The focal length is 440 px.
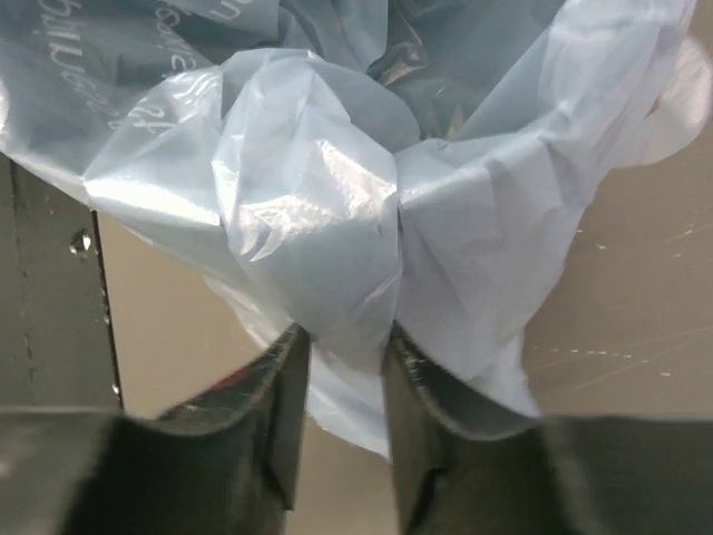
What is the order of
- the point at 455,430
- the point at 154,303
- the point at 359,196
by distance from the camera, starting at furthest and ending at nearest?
1. the point at 154,303
2. the point at 359,196
3. the point at 455,430

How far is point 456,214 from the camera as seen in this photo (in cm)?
10.2

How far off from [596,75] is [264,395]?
4.01 inches

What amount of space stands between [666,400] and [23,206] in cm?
50.9

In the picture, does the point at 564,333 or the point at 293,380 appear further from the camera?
the point at 564,333

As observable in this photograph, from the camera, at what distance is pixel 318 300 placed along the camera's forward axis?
0.353ft

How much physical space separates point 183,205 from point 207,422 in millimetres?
52

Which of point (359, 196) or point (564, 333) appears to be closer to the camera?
point (359, 196)

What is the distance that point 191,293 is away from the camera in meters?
0.333

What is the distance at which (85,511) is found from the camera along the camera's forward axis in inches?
1.32

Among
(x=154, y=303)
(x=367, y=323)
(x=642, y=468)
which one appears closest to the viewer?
(x=642, y=468)

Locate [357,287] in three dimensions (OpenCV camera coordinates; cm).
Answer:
(0.0, 0.4, 10.6)

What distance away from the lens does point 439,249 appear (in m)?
0.109

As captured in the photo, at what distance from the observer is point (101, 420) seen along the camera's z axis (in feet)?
0.117

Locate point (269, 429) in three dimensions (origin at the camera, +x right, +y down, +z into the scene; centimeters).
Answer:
(-1.7, 3.2, 8.7)

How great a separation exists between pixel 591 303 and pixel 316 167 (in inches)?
11.35

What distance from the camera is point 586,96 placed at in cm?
10.0

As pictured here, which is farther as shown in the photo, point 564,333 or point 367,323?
point 564,333

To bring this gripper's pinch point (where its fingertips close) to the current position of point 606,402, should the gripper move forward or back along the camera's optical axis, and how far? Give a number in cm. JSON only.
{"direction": "forward", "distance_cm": 15.2}

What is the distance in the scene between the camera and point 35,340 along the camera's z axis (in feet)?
1.074

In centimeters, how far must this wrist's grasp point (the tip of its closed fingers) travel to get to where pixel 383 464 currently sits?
19.1

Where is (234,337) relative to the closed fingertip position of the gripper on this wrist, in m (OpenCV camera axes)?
(-0.087, 0.029, 0.176)

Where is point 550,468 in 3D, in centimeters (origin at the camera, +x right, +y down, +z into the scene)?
(1.7, 1.8, 3.9)

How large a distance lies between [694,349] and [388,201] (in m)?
0.321

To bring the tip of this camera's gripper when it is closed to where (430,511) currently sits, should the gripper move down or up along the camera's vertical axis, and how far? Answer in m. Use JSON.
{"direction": "down", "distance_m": 0.022}

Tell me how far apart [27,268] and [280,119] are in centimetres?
34.2

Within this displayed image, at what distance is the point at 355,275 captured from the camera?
0.337 feet
